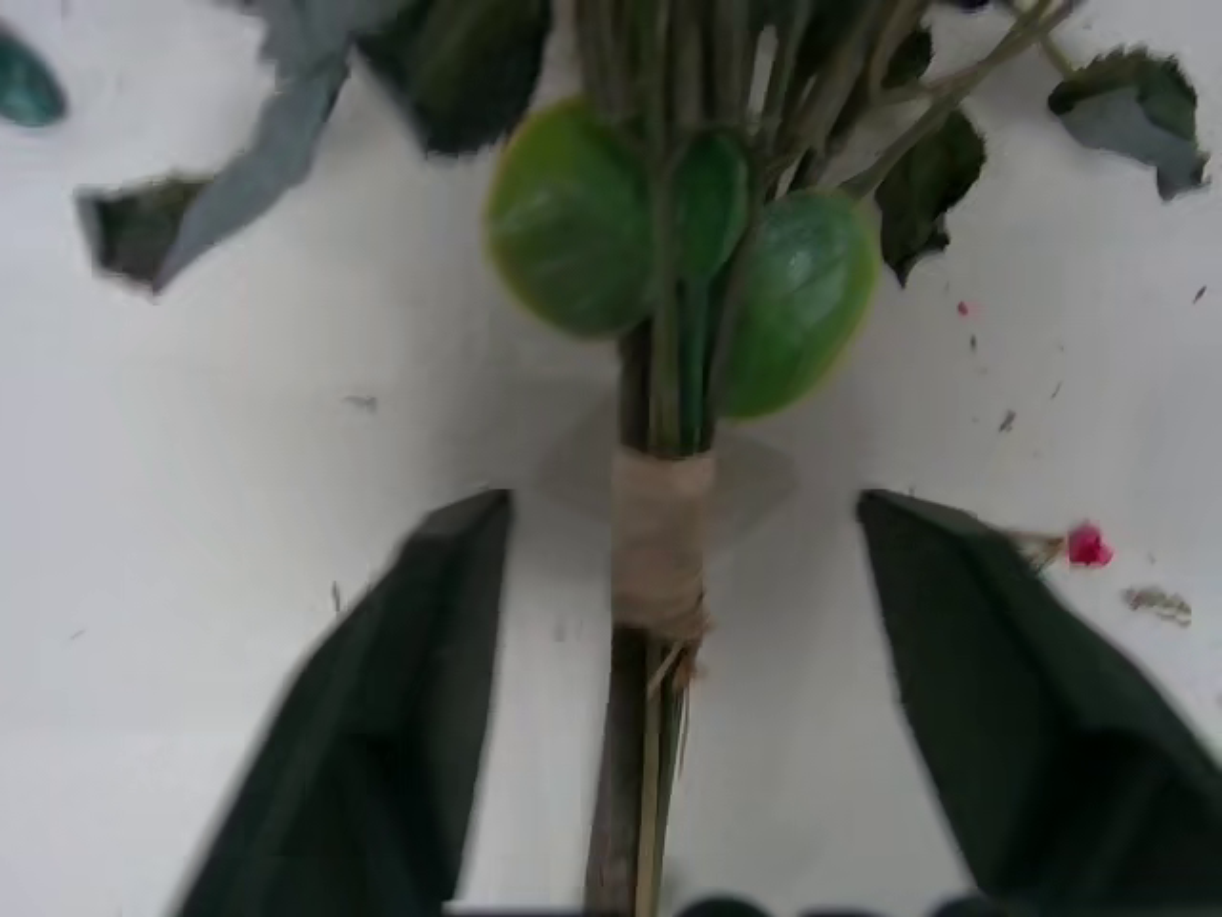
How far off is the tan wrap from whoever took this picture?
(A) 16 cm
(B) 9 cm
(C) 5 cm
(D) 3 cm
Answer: (B)
